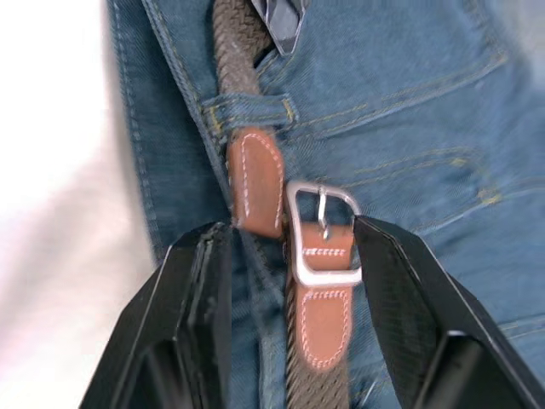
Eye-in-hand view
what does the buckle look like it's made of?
silvery metal
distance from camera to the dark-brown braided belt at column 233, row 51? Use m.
0.115 meters
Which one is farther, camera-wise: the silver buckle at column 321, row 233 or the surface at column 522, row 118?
The surface at column 522, row 118
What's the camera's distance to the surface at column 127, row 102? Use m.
0.112 meters
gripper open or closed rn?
open
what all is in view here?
A blue denim garment with a brown belt threaded through a loop, a pale surface on the left, and two black gripper fingers.
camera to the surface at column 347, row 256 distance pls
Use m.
0.117 meters
